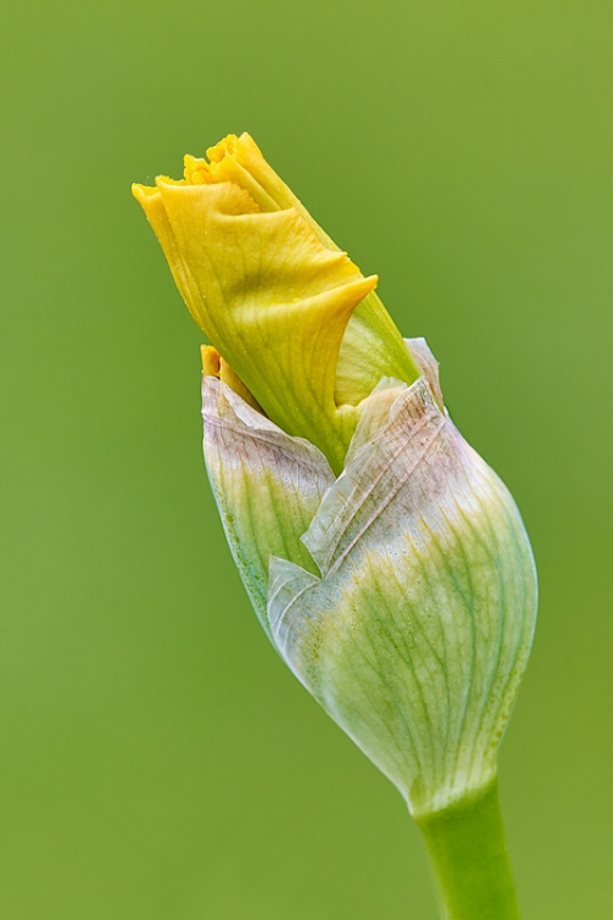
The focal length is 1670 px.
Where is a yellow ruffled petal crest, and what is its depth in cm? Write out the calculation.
Position in the image: (275, 293)
Opposite edges: (184, 161), (356, 423)
Size in the image = √((356 - 184)² + (423 - 161)²) = 313 px
Real size ≈ 2.9 cm
Depth = focal length · real size / size in the image = 1670 · 2.9 / 313 = 15.5 cm
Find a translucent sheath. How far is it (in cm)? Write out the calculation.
Position in the image: (384, 579)
Opposite edges: (215, 380), (491, 782)
Size in the image = √((491 - 215)² + (782 - 380)²) = 488 px
Real size ≈ 4.8 cm
Depth = focal length · real size / size in the image = 1670 · 4.8 / 488 = 16.4 cm
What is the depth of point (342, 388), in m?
0.16
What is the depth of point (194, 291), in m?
0.15
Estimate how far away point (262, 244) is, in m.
0.15
